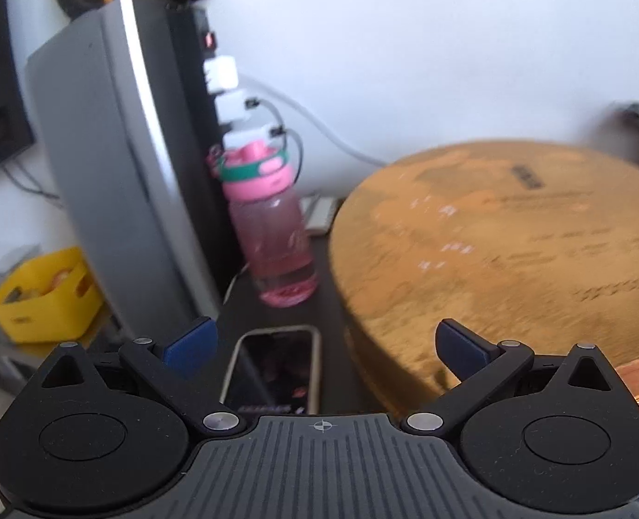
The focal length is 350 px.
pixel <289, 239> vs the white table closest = Not in frame.
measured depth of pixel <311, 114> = 50.8 centimeters.
